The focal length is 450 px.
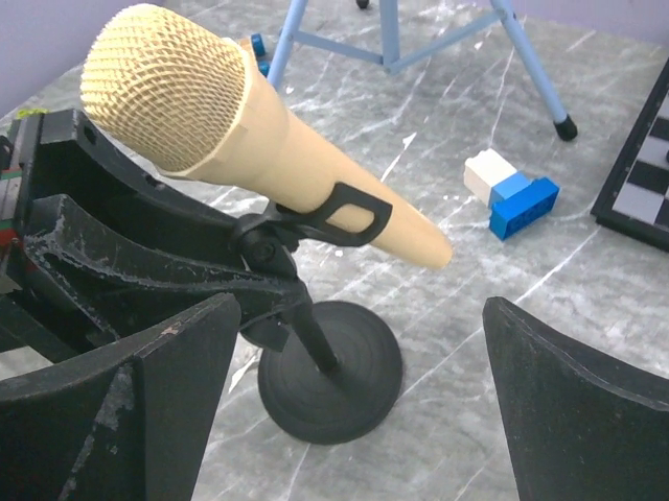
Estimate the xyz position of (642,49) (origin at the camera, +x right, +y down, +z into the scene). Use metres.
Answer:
(0.383, -0.251, 0.526)

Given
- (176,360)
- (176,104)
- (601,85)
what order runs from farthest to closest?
(601,85) → (176,104) → (176,360)

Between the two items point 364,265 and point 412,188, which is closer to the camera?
point 364,265

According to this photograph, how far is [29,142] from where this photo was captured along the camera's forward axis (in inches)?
6.70

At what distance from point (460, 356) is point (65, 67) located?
2.301ft

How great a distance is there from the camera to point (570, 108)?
49.0cm

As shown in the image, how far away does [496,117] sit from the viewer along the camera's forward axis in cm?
49.9

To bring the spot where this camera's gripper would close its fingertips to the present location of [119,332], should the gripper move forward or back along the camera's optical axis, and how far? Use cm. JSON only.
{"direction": "forward", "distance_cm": 3.2}

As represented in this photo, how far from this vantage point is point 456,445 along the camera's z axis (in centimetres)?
32.3

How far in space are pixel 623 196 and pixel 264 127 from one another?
0.376m

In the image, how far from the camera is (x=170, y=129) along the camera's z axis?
0.135 metres

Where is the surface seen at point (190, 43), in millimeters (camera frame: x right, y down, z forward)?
(-40, -58, 131)

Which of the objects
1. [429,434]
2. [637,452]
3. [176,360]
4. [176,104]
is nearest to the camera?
[637,452]

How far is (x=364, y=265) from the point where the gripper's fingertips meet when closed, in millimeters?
271

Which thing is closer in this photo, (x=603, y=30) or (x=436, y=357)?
(x=436, y=357)

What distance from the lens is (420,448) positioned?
0.326 meters

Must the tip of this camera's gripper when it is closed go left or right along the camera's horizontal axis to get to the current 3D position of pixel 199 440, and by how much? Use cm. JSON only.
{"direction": "left", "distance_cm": 4.4}

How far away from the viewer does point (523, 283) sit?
1.258 ft

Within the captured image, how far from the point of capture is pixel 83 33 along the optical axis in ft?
2.306

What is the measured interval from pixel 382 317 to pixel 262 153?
0.850 feet

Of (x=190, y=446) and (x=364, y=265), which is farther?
(x=364, y=265)

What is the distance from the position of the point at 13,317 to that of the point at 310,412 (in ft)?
0.754

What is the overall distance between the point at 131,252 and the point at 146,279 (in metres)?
0.011

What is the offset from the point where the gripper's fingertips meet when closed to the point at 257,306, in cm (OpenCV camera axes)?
(-4.4, 0.9, 7.5)

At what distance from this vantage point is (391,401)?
338 mm

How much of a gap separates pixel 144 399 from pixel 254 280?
120 millimetres

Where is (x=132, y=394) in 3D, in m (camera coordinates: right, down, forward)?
(-0.039, 0.028, 0.091)
